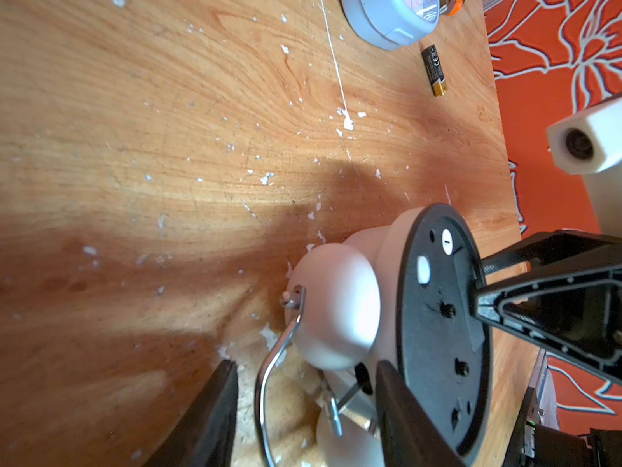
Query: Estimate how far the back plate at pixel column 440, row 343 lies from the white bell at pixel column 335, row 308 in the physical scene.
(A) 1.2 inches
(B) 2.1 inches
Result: B
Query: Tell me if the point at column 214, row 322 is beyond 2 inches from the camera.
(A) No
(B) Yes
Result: B
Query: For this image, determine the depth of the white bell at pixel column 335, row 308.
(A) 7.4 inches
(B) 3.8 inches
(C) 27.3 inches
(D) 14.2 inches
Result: B
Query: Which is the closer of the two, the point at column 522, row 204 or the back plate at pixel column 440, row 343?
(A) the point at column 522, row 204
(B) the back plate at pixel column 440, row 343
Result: B
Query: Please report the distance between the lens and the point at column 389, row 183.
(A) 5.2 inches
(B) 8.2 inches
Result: B
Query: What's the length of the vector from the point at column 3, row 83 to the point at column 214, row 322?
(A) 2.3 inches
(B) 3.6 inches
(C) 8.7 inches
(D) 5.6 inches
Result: B
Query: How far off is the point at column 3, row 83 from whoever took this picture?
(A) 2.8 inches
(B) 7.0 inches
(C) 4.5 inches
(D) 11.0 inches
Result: A
